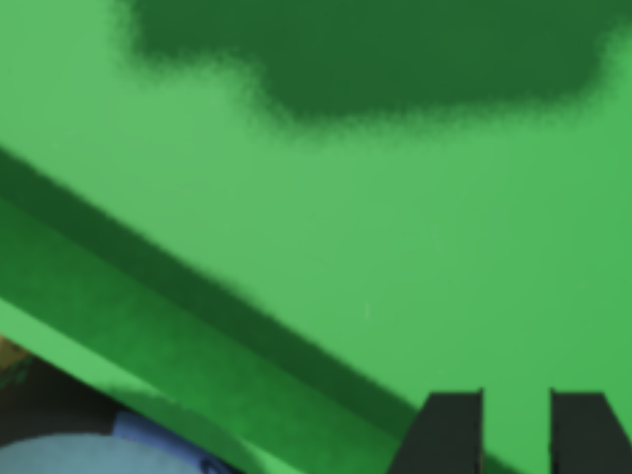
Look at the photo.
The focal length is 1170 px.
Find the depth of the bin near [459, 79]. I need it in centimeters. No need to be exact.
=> 28 centimeters
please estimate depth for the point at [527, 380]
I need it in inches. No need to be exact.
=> 12 inches
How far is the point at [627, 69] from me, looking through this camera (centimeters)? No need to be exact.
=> 28 centimeters
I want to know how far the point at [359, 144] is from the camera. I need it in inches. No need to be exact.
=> 11 inches
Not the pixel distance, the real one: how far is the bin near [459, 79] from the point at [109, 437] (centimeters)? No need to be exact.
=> 11 centimeters
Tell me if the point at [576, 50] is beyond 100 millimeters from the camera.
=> Yes
